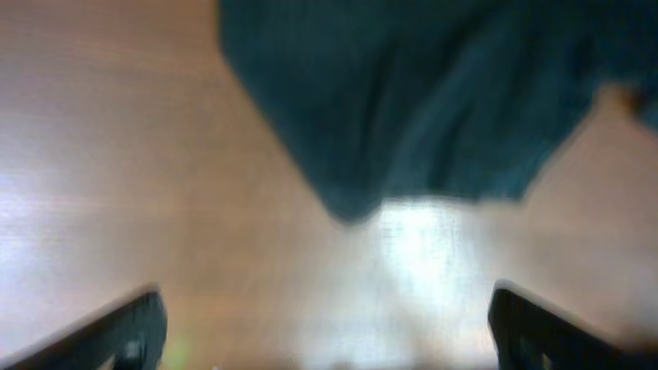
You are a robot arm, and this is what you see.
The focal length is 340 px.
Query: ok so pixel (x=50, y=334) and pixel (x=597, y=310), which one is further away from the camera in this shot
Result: pixel (x=597, y=310)
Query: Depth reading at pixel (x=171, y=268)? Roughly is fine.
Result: 17 centimeters
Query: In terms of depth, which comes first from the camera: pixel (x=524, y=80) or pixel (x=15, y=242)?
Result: pixel (x=15, y=242)
